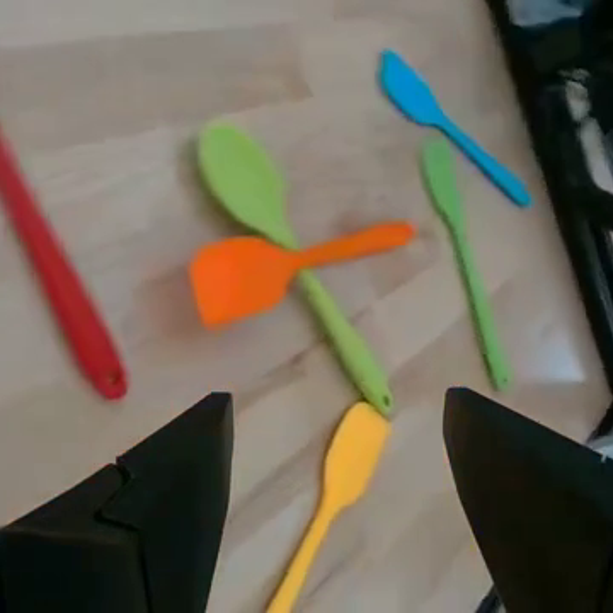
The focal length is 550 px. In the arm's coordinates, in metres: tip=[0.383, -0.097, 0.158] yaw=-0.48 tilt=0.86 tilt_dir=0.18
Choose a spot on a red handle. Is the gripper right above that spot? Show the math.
Red handle: at (84, 331)
Where the gripper would land: (49, 397)
Gap right in the picture ≈ 0.012 m
Gap up in the picture ≈ 0.027 m
Picture right, in the arm's axes = (cos(yaw), sin(yaw)) = (cos(-0.48), sin(-0.48)) = (0.887, -0.462)
Picture up, in the arm's axes = (-sin(yaw), cos(yaw)) = (0.462, 0.887)
Move = gap right · picture right + gap up · picture up = 0.012 · (0.887, -0.462) + 0.027 · (0.462, 0.887) = (0.023, 0.018) m
New position = tip + move = (0.383, -0.097) + (0.023, 0.018) = (0.406, -0.079) m
Length of the move = √(0.023² + 0.018²) = 0.029 m
Lined up (within 0.02 m)? 0.029 ≥ 0.02, so no
